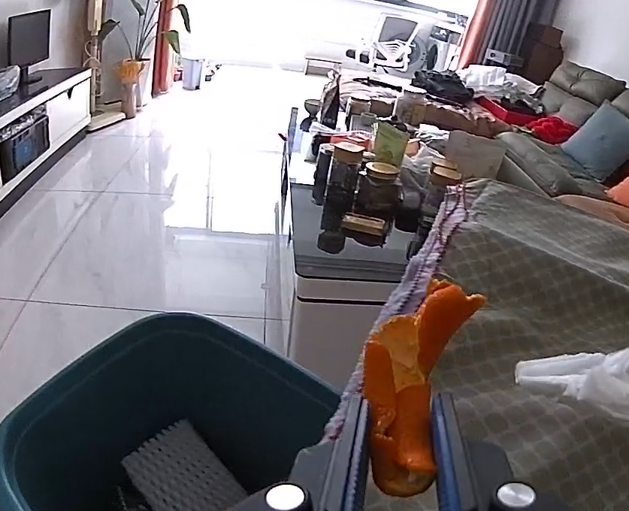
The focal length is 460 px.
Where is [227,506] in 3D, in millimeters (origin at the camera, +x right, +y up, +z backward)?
(-72, -182, -305)

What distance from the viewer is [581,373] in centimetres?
13.7

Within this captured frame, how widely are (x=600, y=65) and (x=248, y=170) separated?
7.878ft

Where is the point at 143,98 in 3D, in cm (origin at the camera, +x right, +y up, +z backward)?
(-124.6, 110.3, -300.4)

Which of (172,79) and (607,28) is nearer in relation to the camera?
(607,28)

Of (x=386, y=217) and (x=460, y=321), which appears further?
(x=386, y=217)

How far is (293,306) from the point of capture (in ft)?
2.951

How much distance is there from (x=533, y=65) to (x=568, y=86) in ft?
2.048

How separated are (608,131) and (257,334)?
1888 mm

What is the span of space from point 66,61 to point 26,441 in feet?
9.784

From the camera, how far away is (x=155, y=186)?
2.021 metres

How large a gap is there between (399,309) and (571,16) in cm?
371.8

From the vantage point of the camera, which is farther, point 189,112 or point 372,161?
point 189,112

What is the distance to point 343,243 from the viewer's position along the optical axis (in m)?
1.033

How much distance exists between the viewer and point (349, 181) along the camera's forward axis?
1.115m

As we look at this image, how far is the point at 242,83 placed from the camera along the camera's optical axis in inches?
156.98

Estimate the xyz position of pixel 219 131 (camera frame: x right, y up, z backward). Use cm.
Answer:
(-60.7, 76.4, -276.4)

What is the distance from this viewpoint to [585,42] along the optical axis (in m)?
2.682

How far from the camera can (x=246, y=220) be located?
73.29 inches

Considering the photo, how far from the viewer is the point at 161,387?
1.036 feet

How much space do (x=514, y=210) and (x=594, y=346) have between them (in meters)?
0.195

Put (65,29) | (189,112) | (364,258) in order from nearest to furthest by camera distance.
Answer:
(364,258), (65,29), (189,112)

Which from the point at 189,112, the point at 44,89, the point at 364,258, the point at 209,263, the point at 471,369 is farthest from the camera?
the point at 189,112
